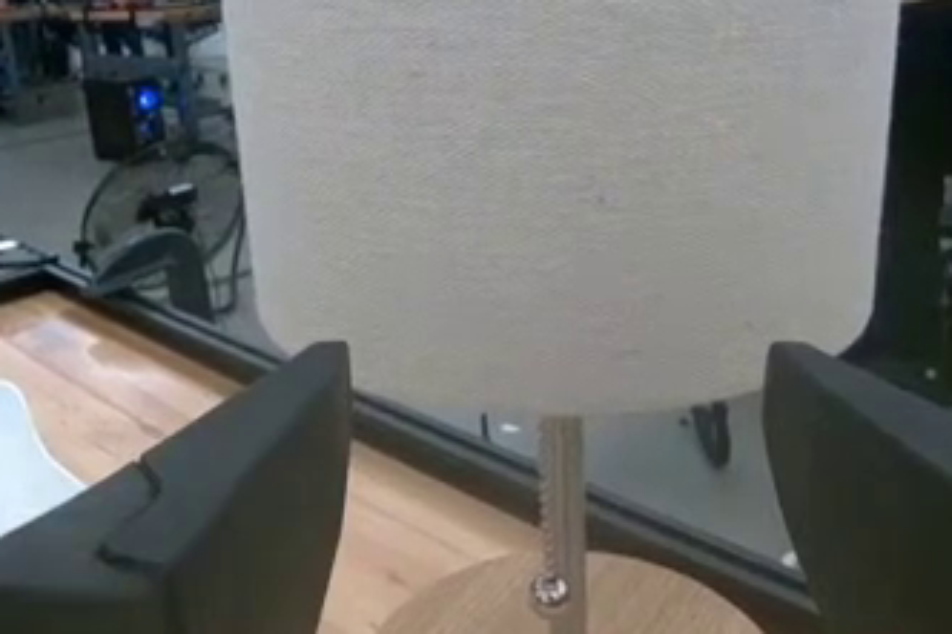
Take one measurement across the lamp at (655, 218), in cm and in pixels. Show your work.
Physical size ≈ 13.4 cm
Opposite edges: (250, 218), (876, 218)
Apparent size = 876 − 250 = 626 px
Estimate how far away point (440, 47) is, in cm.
18.2
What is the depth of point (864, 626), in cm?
8.5
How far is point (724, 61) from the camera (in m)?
0.179
